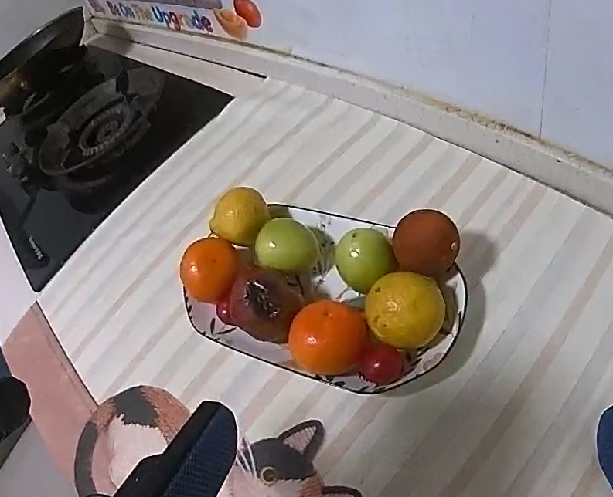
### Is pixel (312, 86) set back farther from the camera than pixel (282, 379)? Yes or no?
Yes

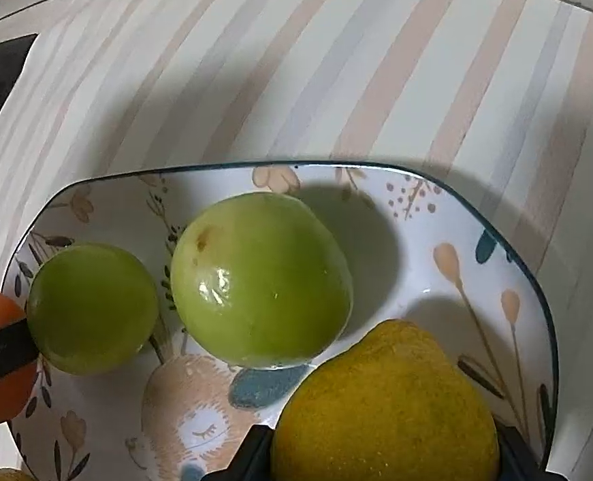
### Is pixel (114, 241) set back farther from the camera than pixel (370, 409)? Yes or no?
Yes

